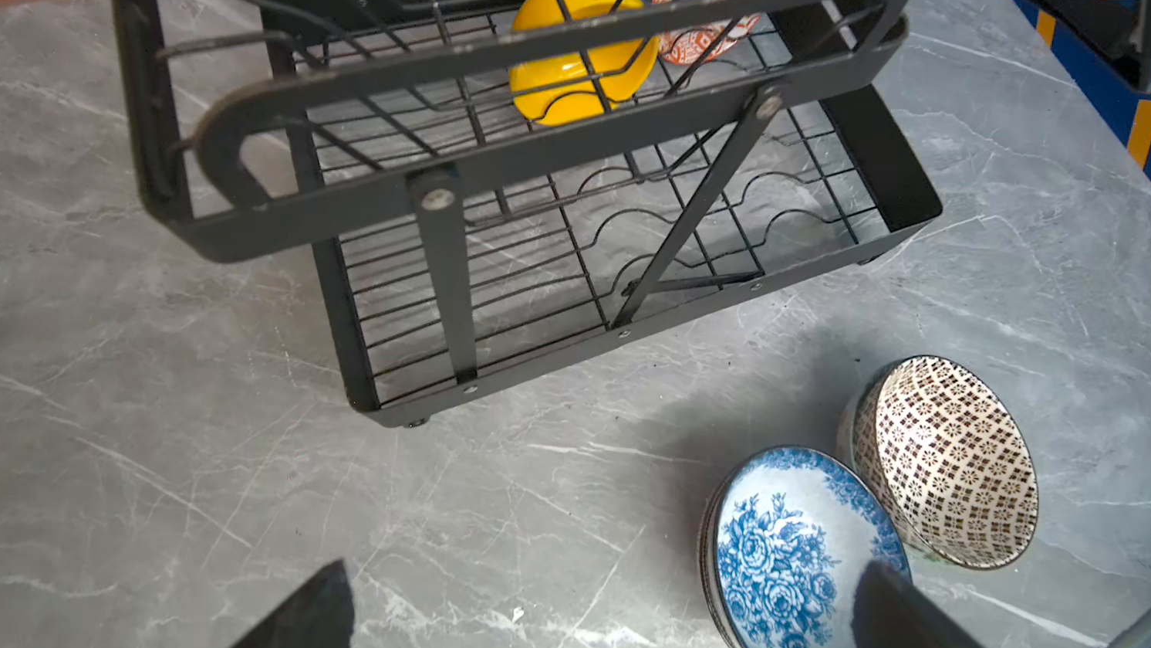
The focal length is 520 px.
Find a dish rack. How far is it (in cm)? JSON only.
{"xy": [510, 243], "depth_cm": 38.5}
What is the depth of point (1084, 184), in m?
0.509
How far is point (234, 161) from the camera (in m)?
0.101
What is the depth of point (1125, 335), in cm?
45.8
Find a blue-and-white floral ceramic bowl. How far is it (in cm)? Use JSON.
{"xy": [798, 527], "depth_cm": 32.4}
